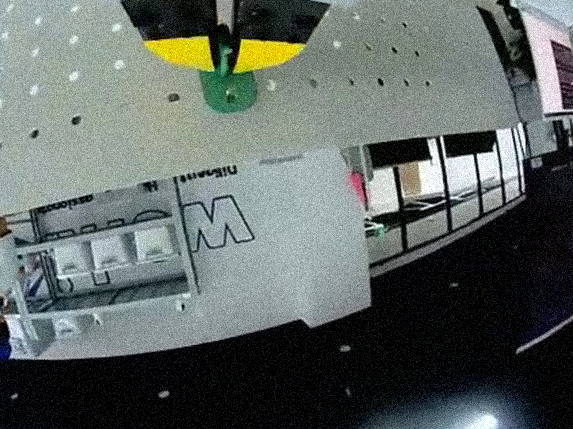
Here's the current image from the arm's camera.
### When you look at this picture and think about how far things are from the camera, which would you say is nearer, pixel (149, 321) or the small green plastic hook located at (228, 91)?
The small green plastic hook located at (228, 91).

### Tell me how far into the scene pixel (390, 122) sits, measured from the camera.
0.17 meters.

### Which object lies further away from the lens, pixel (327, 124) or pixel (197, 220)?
Pixel (197, 220).

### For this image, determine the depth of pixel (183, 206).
2.44 meters.

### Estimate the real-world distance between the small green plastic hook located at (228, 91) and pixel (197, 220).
2.49 meters.

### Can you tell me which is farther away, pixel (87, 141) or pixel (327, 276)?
Pixel (327, 276).

